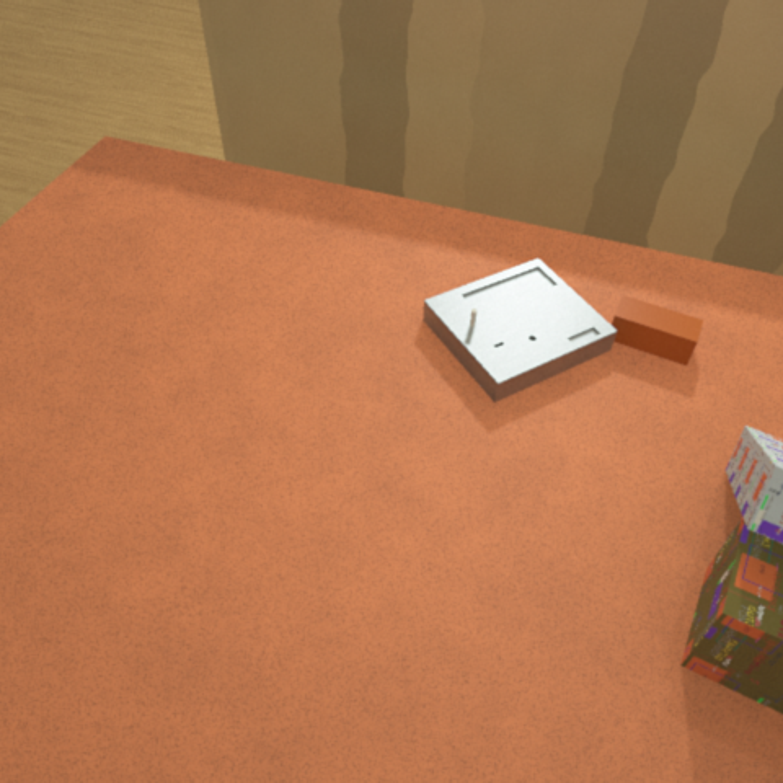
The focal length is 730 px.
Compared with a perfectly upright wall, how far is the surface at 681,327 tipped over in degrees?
~89 degrees
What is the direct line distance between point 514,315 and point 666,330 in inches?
~6 inches
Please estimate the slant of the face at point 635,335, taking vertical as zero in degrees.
~0 degrees
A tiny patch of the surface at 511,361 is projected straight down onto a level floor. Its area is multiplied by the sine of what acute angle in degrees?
~90 degrees
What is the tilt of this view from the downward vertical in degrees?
~42 degrees
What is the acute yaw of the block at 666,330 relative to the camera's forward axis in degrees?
~65 degrees
